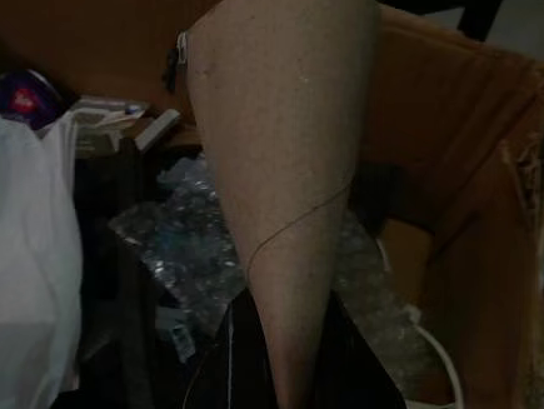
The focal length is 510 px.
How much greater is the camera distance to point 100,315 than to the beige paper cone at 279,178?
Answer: 5.4 in
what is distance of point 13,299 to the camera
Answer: 8.4 in
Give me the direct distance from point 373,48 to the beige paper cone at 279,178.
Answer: 1.4 in
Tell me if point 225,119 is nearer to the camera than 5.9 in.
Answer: Yes
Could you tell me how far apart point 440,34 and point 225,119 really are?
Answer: 6.5 in
